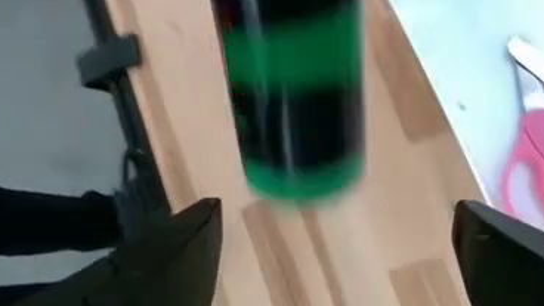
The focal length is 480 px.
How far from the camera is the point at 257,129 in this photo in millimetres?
108

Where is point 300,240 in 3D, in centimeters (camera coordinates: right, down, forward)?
(2.1, 6.2, 34.2)

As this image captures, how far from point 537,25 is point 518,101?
48mm

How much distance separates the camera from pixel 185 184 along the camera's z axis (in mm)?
373

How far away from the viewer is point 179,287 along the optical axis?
0.080 metres

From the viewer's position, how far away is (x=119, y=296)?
65mm

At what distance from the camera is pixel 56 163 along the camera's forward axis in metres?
1.492

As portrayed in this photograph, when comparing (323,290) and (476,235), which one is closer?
(476,235)

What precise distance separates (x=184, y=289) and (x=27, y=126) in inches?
64.42

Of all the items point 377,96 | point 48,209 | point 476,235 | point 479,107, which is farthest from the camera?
point 48,209

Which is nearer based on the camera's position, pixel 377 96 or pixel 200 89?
pixel 377 96

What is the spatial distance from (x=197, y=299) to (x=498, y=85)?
0.265m

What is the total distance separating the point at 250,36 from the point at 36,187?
5.251ft

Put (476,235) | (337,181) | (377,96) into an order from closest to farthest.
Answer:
(476,235)
(337,181)
(377,96)

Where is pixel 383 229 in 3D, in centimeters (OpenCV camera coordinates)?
(7.5, 5.2, 32.3)

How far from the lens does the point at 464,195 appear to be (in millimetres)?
305

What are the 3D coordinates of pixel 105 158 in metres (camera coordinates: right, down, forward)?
(-0.484, 0.017, 1.430)

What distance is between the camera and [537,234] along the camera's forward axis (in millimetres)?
83

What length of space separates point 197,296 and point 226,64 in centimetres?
4.8

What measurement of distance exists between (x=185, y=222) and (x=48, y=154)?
1.562 m

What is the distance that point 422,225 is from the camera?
1.031 feet

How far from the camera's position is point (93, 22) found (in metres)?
0.402

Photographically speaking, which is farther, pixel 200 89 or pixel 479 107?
pixel 200 89
